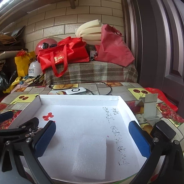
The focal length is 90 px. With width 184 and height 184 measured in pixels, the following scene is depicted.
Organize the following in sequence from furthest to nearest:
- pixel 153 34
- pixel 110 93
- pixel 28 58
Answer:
1. pixel 28 58
2. pixel 153 34
3. pixel 110 93

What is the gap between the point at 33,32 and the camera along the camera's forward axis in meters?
0.70

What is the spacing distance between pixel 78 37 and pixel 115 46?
308 millimetres

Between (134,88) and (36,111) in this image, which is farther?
(134,88)

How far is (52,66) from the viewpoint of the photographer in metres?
0.56

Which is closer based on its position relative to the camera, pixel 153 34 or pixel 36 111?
pixel 36 111

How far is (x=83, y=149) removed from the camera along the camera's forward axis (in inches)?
5.26

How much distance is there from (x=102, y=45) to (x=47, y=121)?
1.859 ft

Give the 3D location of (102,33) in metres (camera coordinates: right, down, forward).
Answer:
(0.074, -0.420, 0.528)

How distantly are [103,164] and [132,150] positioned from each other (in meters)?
0.08

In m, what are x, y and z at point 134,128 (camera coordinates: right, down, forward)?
(0.051, 0.044, 0.090)

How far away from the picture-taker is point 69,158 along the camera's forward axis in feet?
0.41

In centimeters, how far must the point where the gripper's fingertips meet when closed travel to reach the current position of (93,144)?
5.8

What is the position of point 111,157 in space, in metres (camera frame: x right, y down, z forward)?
(0.039, 0.124, 0.130)

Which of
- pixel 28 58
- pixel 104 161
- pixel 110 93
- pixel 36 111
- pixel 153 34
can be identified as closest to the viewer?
pixel 104 161

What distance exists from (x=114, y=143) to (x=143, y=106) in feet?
0.69

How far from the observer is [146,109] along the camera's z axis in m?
0.23

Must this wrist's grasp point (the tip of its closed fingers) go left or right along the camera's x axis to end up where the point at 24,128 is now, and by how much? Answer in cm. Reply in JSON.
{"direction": "left", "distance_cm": 10.0}

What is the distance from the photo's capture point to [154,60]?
1.869ft

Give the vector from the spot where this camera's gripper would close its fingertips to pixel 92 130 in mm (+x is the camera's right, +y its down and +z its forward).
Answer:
(-1, 52, 69)

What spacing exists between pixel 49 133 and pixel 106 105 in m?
0.23

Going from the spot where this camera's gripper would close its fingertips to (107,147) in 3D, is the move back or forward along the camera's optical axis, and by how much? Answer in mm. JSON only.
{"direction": "forward", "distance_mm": 25}

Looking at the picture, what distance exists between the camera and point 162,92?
53.5cm

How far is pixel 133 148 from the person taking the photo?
0.14 m

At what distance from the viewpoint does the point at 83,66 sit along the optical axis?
0.61m

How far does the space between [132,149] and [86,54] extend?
637 mm

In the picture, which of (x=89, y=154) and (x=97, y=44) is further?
(x=97, y=44)
